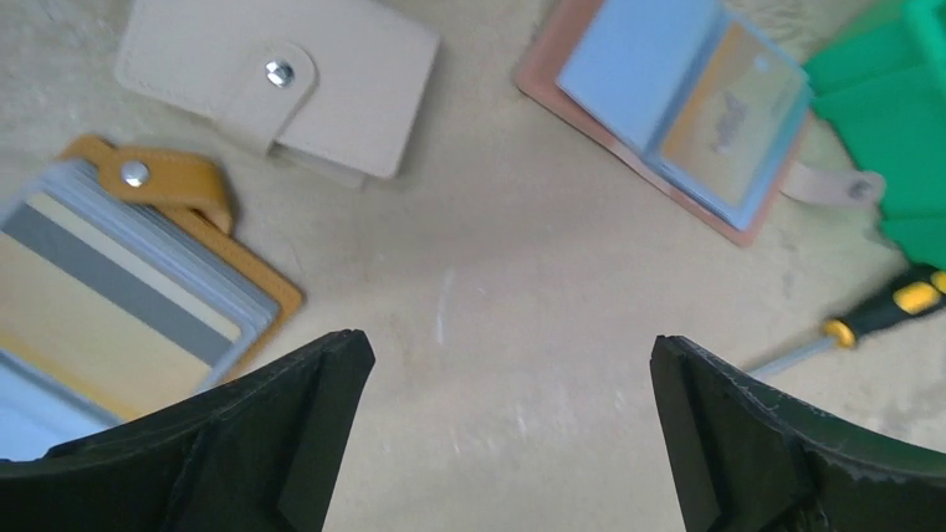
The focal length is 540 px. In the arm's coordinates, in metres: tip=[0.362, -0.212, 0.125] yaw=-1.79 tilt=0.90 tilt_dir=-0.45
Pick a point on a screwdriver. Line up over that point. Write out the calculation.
Screwdriver: at (924, 290)
Going straight down, the gripper lands at: (450, 314)
Offset right in the picture ≈ 0.276 m
Offset up in the picture ≈ 0.012 m
Picture right, in the arm's axes = (cos(yaw), sin(yaw)) = (cos(-1.79), sin(-1.79)) = (-0.217, -0.976)
Picture up, in the arm's axes = (-sin(yaw), cos(yaw)) = (0.976, -0.217)
Move = offset right × picture right + offset up × picture up = 0.276 × (-0.217, -0.976) + 0.012 × (0.976, -0.217) = (-0.048, -0.272) m
New position = tip + move = (0.362, -0.212) + (-0.048, -0.272) = (0.314, -0.484) m
Length of the move = √((-0.048)² + (-0.272)²) = 0.276 m
Lined up before moving (within 0.02 m)? 0.276 ≥ 0.02, so no
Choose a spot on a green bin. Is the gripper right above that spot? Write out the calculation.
Green bin: at (931, 76)
Going straight down, the gripper lands at: (450, 314)
Offset right in the picture ≈ 0.209 m
Offset up in the picture ≈ 0.113 m
Picture right, in the arm's axes = (cos(yaw), sin(yaw)) = (cos(-1.79), sin(-1.79)) = (-0.217, -0.976)
Picture up, in the arm's axes = (-sin(yaw), cos(yaw)) = (0.976, -0.217)
Move = offset right × picture right + offset up × picture up = 0.209 × (-0.217, -0.976) + 0.113 × (0.976, -0.217) = (0.065, -0.229) m
New position = tip + move = (0.362, -0.212) + (0.065, -0.229) = (0.427, -0.441) m
Length of the move = √(0.065² + (-0.229)²) = 0.238 m
Lined up (within 0.02 m)? 0.238 ≥ 0.02, so no
